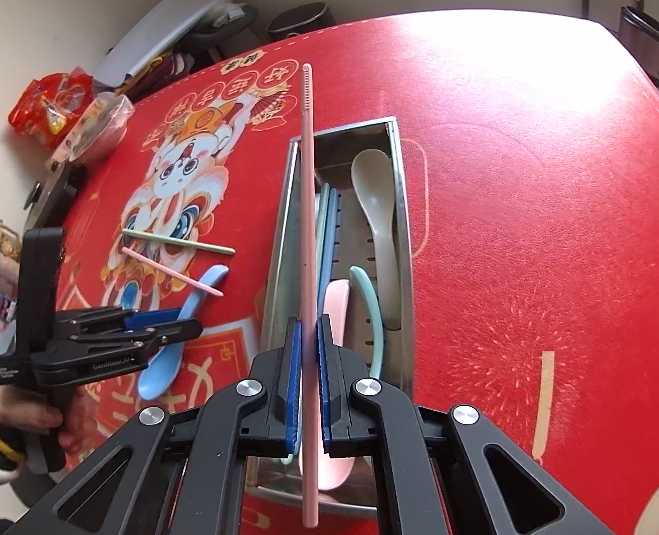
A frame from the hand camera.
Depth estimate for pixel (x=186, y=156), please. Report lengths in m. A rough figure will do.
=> Maybe 0.39 m.
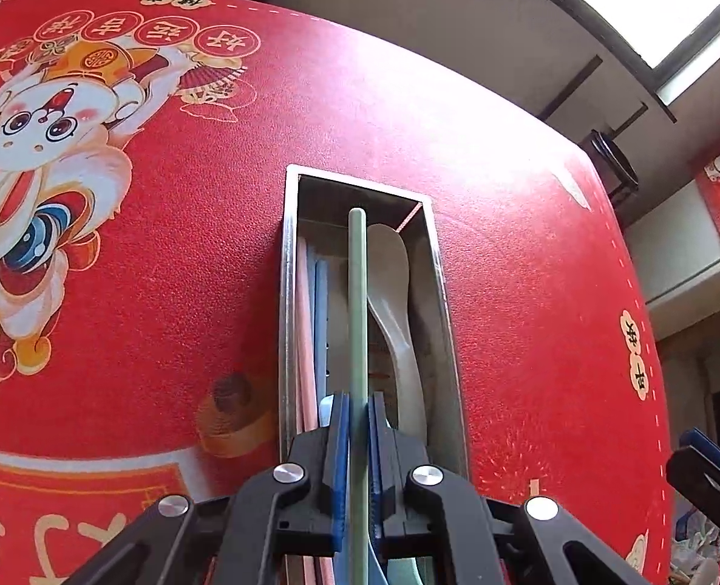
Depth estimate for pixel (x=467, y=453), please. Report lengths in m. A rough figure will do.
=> Maybe 0.17 m.
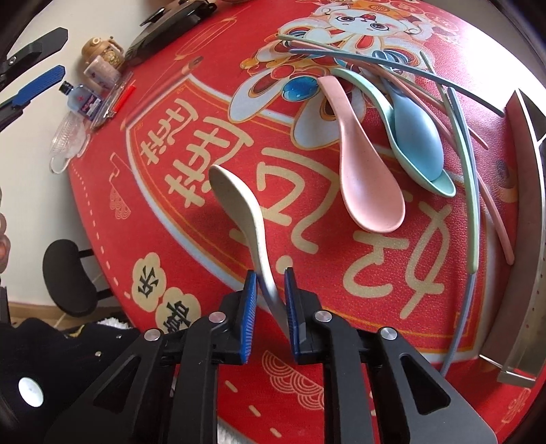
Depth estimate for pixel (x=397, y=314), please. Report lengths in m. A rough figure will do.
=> Maybe 0.11 m.
